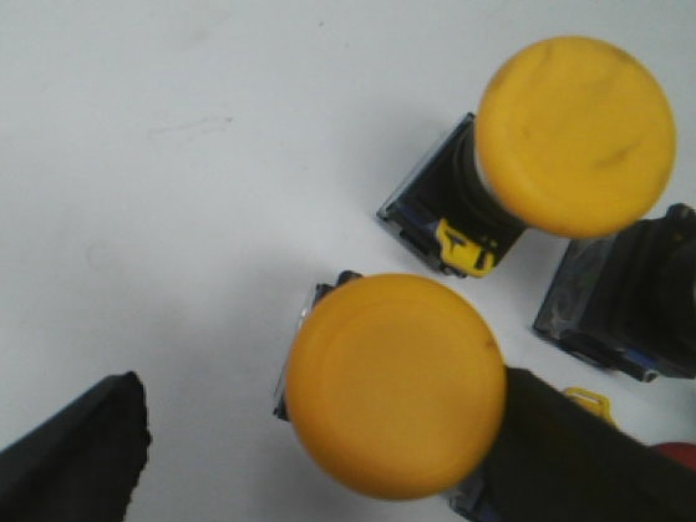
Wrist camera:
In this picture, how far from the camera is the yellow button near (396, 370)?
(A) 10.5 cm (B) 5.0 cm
(A)
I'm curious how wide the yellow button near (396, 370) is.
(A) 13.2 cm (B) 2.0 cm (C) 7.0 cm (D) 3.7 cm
(D)
